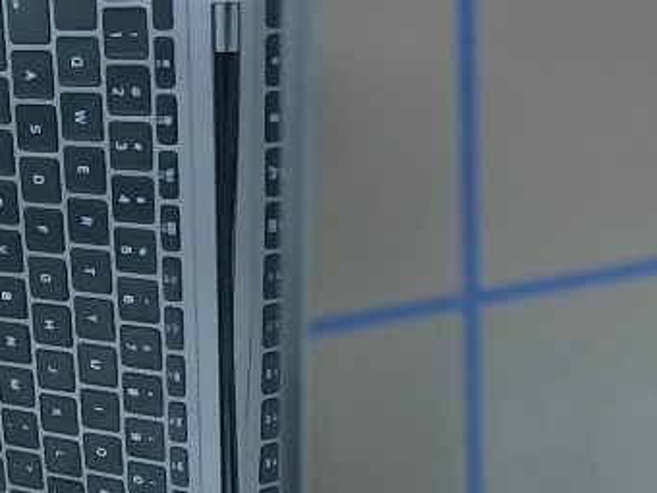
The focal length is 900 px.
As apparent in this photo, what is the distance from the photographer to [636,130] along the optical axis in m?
0.50

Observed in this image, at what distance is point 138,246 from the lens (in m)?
0.29

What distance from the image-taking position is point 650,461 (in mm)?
562

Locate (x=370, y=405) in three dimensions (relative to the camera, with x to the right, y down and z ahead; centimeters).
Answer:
(2.2, 8.7, 49.9)

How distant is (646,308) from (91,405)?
33.8cm

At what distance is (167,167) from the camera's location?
0.28 m

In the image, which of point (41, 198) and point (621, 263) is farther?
point (621, 263)

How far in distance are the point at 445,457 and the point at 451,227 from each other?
0.14 meters

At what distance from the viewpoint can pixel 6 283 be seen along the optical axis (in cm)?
30.9

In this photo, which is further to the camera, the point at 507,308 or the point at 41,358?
the point at 507,308

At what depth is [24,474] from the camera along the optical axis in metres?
0.34

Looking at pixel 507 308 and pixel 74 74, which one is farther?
pixel 507 308

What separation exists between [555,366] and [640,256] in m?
0.08

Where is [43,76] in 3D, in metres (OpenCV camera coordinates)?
(-0.091, -0.055, 0.279)

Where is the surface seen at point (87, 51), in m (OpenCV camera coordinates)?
(-0.074, -0.061, 0.272)

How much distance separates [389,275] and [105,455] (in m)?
0.20

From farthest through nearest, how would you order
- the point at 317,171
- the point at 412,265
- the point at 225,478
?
the point at 412,265 > the point at 317,171 > the point at 225,478

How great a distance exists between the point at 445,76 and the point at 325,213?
9.0 cm

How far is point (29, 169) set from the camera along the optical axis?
291 millimetres

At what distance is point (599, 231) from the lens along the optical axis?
50.7 cm

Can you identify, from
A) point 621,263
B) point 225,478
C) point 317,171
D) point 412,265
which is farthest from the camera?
point 621,263

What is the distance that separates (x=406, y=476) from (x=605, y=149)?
0.21 metres

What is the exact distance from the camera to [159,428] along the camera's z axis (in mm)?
312
